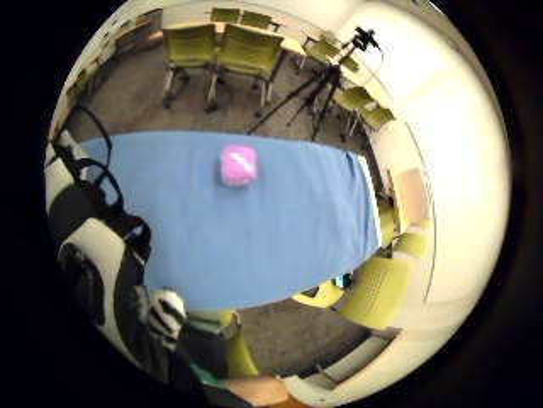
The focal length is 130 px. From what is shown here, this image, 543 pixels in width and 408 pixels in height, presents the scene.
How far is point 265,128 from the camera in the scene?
1.232 meters

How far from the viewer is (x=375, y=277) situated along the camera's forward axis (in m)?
0.616

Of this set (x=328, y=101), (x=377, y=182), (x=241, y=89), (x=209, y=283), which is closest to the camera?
(x=209, y=283)

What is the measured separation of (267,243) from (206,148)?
0.282 metres

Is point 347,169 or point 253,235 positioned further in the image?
point 347,169

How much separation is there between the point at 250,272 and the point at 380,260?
941mm

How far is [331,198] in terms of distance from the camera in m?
0.400

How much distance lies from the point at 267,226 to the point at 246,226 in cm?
4.9

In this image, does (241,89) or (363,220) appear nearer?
(363,220)

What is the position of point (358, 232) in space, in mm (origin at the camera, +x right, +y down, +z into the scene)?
(315, 135, 421)

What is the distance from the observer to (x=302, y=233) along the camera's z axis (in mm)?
336

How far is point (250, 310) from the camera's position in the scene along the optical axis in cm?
90.8

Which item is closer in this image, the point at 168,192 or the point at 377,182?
the point at 168,192

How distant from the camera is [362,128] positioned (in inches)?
79.64

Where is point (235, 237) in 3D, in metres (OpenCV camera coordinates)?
(-0.091, 0.092, 0.273)

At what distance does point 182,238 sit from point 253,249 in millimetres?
162

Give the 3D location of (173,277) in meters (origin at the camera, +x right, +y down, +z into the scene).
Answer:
(-0.223, 0.179, 0.198)

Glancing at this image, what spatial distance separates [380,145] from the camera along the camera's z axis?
177.0 centimetres

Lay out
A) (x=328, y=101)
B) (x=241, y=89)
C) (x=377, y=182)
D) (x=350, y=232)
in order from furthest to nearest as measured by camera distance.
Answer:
(x=377, y=182), (x=241, y=89), (x=328, y=101), (x=350, y=232)

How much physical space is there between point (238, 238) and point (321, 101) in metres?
2.298

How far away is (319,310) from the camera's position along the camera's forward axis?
111.2 centimetres

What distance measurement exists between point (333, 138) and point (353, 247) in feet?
5.516

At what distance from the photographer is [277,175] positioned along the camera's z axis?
1.128 ft
